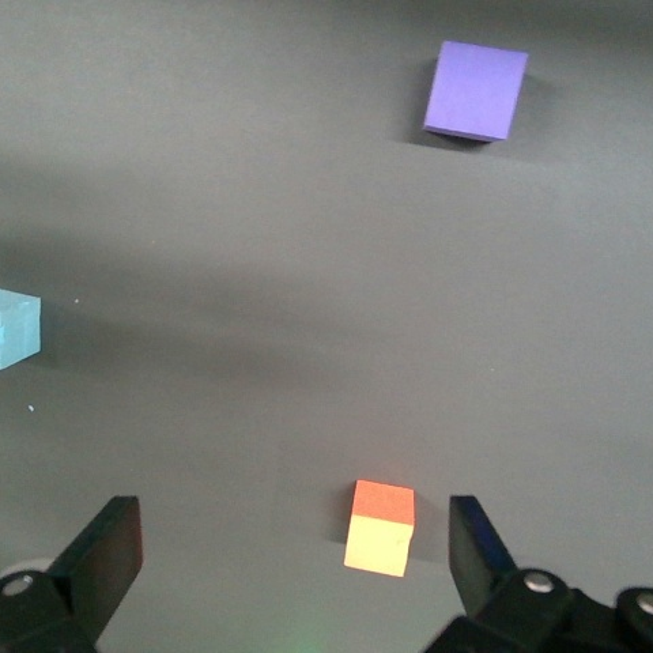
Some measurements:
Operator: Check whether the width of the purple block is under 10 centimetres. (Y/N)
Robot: Y
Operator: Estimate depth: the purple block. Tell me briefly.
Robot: The purple block is at a depth of 38.4 centimetres.
